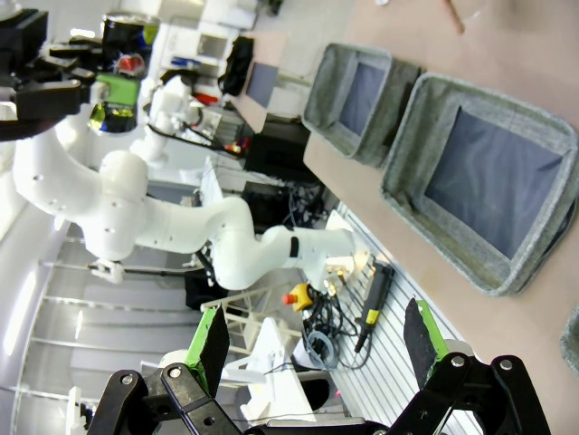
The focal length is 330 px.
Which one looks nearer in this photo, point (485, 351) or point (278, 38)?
point (485, 351)

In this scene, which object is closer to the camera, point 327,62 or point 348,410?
point 327,62

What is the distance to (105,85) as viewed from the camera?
0.744ft

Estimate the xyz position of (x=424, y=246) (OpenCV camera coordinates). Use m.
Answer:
(0.232, 0.032, 0.528)

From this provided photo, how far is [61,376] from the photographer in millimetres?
2691

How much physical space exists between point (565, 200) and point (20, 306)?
12.382ft

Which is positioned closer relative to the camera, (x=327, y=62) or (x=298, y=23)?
(x=327, y=62)

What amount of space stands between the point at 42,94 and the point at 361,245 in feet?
2.72

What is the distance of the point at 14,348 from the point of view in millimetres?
2167

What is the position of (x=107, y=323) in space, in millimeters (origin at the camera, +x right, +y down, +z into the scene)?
(-2150, 1152, 3454)

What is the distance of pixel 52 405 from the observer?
237.6 centimetres

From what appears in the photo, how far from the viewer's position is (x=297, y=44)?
3.41m

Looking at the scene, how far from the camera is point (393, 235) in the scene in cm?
60.1

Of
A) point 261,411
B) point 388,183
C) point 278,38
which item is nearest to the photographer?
point 388,183

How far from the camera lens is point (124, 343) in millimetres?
3391

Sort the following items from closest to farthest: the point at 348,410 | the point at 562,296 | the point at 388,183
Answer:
the point at 562,296 → the point at 388,183 → the point at 348,410

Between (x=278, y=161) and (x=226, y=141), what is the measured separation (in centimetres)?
39.8

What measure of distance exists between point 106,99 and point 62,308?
410.1cm

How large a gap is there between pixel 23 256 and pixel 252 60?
2.85 m

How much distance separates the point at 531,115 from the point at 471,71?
0.16 metres

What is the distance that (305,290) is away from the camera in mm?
1104

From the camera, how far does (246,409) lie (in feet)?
3.75

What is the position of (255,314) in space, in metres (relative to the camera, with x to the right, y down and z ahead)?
(-0.258, 0.709, 2.625)
